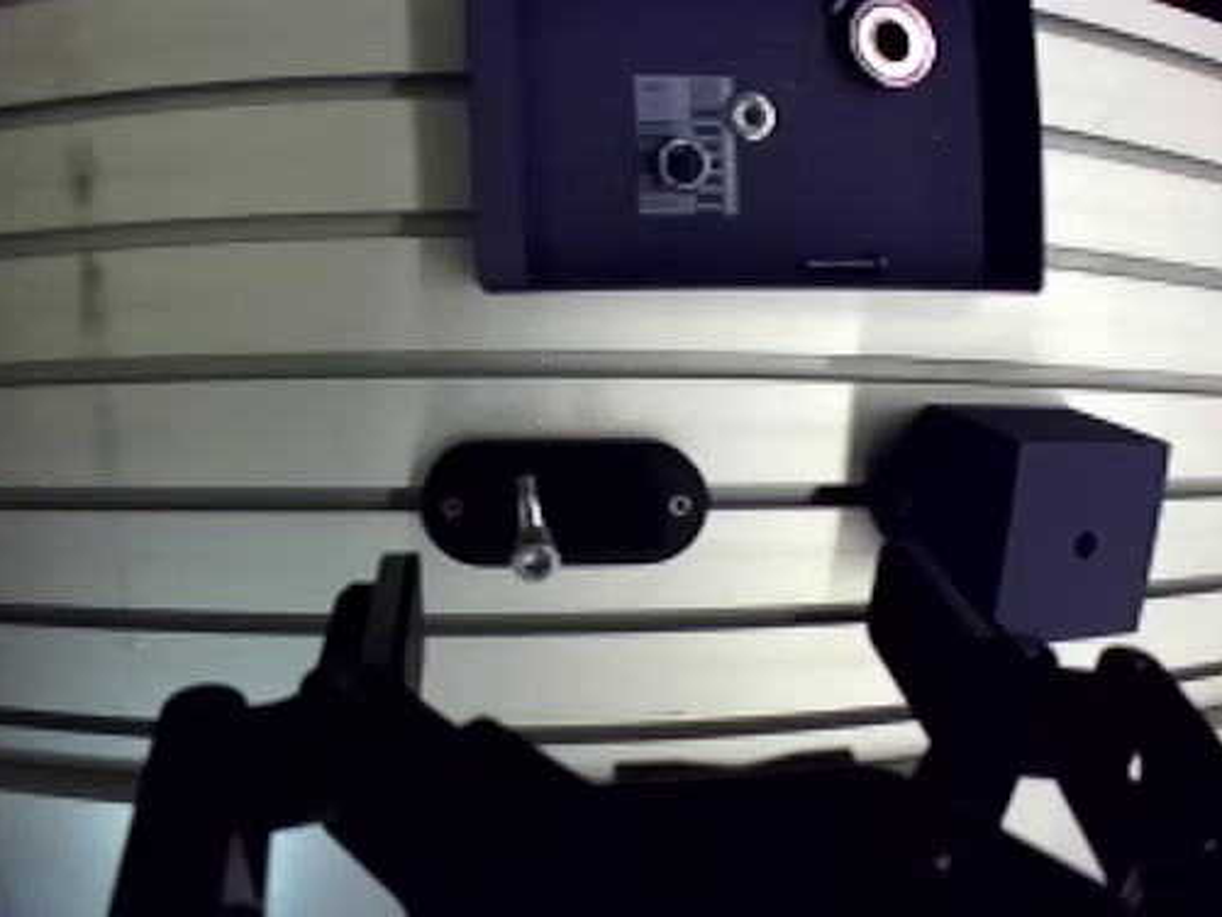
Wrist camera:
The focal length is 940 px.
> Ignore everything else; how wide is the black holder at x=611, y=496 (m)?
About 0.045 metres.
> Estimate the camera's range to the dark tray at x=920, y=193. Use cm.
About 31.4 centimetres.
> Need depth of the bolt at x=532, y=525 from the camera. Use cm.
About 30.2 centimetres.
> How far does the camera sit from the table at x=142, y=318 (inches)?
About 12.8 inches.
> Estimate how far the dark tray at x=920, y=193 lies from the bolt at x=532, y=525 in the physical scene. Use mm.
About 192 millimetres.
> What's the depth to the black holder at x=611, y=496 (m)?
About 0.332 metres.
